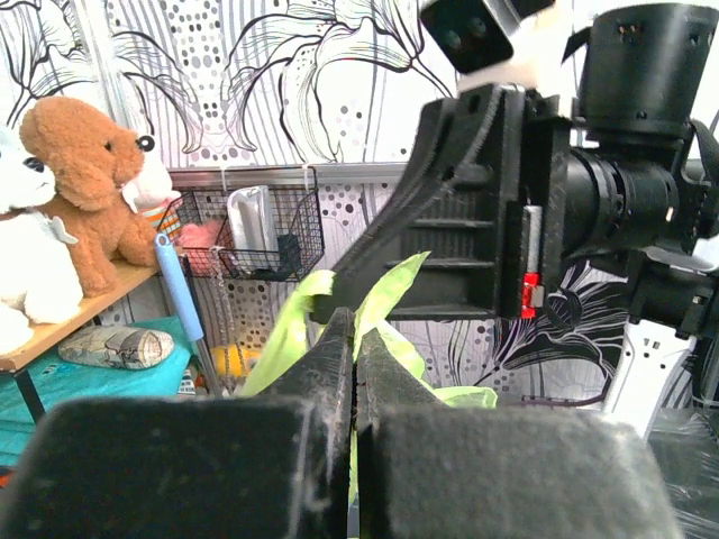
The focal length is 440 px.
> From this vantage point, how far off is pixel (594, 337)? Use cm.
77.0 centimetres
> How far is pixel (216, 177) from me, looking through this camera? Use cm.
78.7 centimetres
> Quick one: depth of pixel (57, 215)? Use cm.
46.9 centimetres
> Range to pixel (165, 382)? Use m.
0.546 metres
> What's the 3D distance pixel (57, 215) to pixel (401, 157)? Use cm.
48.6 centimetres
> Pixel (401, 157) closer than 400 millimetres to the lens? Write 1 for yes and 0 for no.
0
